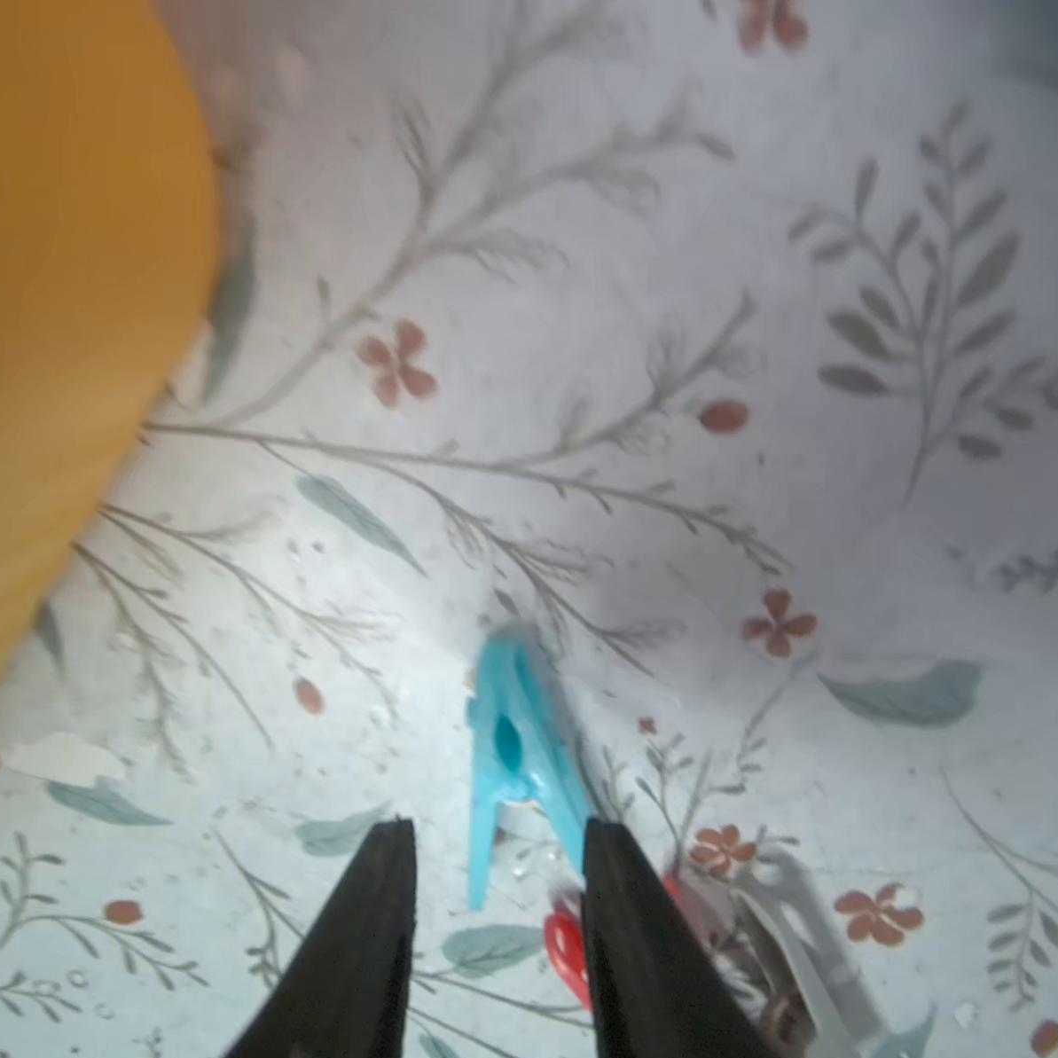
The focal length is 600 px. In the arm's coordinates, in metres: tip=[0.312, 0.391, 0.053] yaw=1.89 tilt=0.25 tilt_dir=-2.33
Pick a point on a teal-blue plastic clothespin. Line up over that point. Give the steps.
Teal-blue plastic clothespin: at (524, 766)
Going straight down, the gripper lands at: (513, 770)
Offset right in the picture ≈ 0.003 m
Offset up in the picture ≈ 0.001 m
Picture right, in the arm's axes = (cos(yaw), sin(yaw)) = (cos(1.89), sin(1.89)) = (-0.314, 0.949)
Picture up, in the arm's axes = (-sin(yaw), cos(yaw)) = (-0.949, -0.314)
Move = offset right · picture right + offset up · picture up = 0.003 · (-0.314, 0.949) + 0.001 · (-0.949, -0.314) = (-0.002, 0.003) m
Goal = tip + move = (0.312, 0.391) + (-0.002, 0.003) = (0.310, 0.394) m
Distance to move = √((-0.002)² + 0.003²) = 0.004 m
Already lined up (within 0.02 m)? 0.004 < 0.02, so yes
